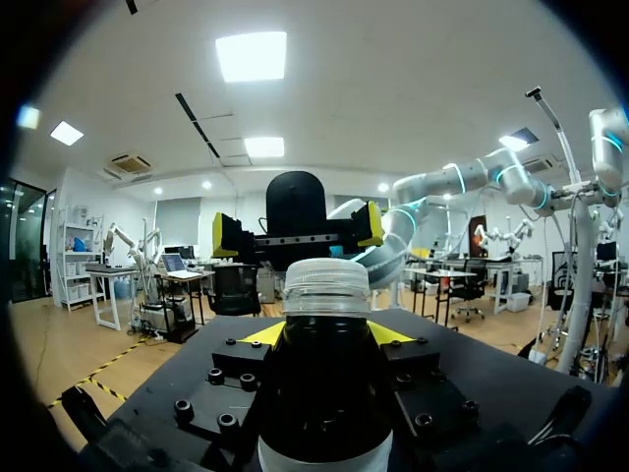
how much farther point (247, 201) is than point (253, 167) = 118 cm
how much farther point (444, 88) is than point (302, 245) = 111 cm
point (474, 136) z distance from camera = 199 cm
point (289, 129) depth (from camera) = 222 cm
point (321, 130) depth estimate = 229 cm
